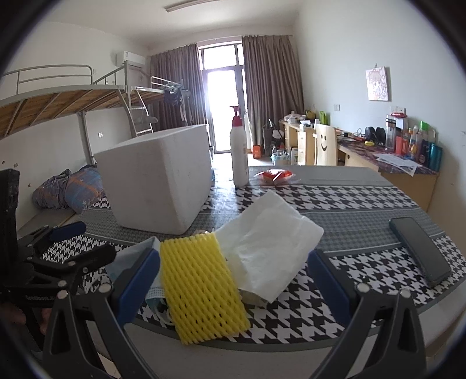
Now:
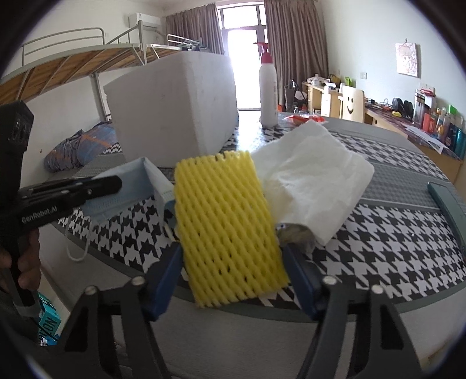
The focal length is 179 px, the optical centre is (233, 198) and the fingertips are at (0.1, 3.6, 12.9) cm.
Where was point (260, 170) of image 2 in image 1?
[225, 244]
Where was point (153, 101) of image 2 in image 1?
[137, 176]
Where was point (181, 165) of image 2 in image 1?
[164, 245]
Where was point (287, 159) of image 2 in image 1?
[246, 234]
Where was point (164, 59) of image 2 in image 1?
[144, 141]
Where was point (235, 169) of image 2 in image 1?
[204, 250]
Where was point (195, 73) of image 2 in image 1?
[171, 156]
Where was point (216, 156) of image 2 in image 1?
[190, 238]
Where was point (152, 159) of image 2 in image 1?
[139, 223]
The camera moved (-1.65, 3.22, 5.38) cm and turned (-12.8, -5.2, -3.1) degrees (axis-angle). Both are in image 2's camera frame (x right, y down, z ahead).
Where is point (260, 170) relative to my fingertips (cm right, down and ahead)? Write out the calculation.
Match in image 1: (225, 244)
Lens distortion: small
With the camera's turn undone = (225, 244) rotated by (12.8, 5.2, 3.1) degrees = (240, 203)
Disparity in y = 203 - 170 = 33 px
Pixels from centre = 203 - 198 = 5 px
Depth = (focal length × move down - pixels from centre × move ahead) / disparity = (179 × 3.22 - 5 × 5.38) / 33 = (576.38 - 26.9) / 33 = 549.48 / 33 = 16.7 cm
Right of the camera = (x - centre x) × depth / focal length = (260 - 233) × 16.7 / 179 = 2.5 cm
Down from the camera = (y - centre y) × depth / focal length = (170 - 198) × 16.7 / 179 = -2.6 cm
From the fingertips = (right, down, depth) - fingertips = (2.5, -2.6, 16.7) - (0.1, 3.6, 12.9) = (2.4, -6.2, 3.8) cm
Between the fingers? no
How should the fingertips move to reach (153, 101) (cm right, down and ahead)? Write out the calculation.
Match in image 1: (137, 176)
Lens distortion: too large to triangulate
Depth by eye ≈ 18.9 cm
Right of the camera ≈ -10.3 cm
Down from the camera ≈ -12.6 cm
From the fingertips = (right, down, depth) - fingertips = (-10.3, -12.6, 18.9) - (0.1, 3.6, 12.9) = (-10.4, -16.2, 6.0) cm
Between the fingers? no
